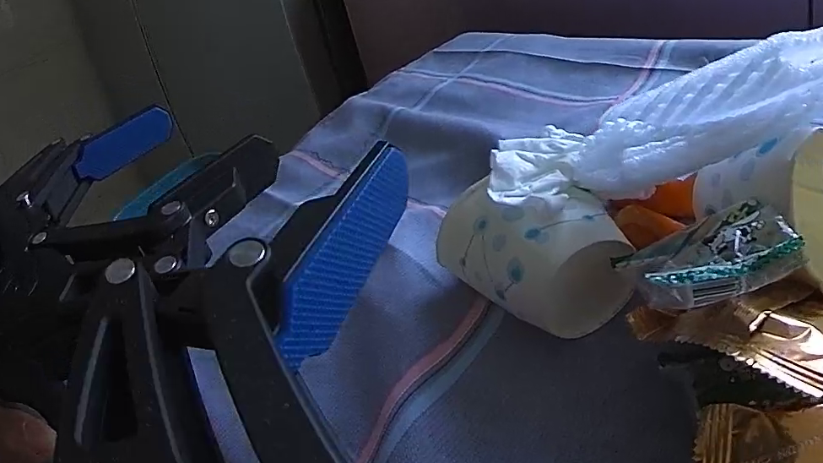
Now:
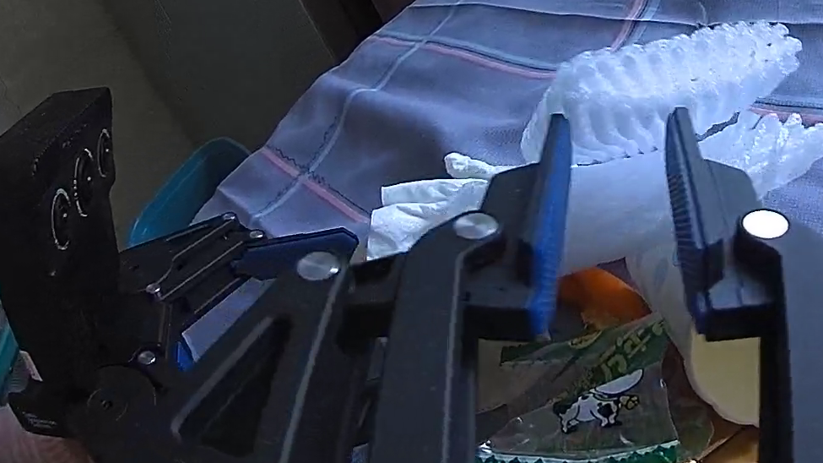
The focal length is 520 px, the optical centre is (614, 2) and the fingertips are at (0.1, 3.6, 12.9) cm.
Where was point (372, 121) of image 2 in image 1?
[421, 131]
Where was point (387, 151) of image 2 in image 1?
[438, 154]
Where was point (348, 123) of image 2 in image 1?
[391, 133]
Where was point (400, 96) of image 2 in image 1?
[445, 114]
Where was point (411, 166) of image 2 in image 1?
[467, 165]
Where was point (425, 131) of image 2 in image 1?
[480, 137]
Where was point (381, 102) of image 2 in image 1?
[428, 118]
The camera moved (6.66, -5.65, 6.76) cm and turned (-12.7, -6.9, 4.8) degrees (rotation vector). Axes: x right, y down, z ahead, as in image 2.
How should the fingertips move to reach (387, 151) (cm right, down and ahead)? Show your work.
Same point in image 1: (438, 154)
Lens distortion: too large to triangulate
Depth ~ 28.6 cm
Right of the camera ~ -13.9 cm
Down from the camera ~ 9.1 cm
Offset = (right, down, depth) - fingertips = (-13.9, 9.1, 28.6) - (0.1, 3.6, 12.9) = (-14.0, 5.5, 15.7) cm
Is that point where the fingertips would close? no
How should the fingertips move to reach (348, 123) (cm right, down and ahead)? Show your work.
Same point in image 1: (391, 133)
Lens distortion: too large to triangulate
Depth ~ 31.8 cm
Right of the camera ~ -18.4 cm
Down from the camera ~ 8.3 cm
Offset = (right, down, depth) - fingertips = (-18.4, 8.3, 31.8) - (0.1, 3.6, 12.9) = (-18.5, 4.7, 18.9) cm
Is that point where the fingertips would close? no
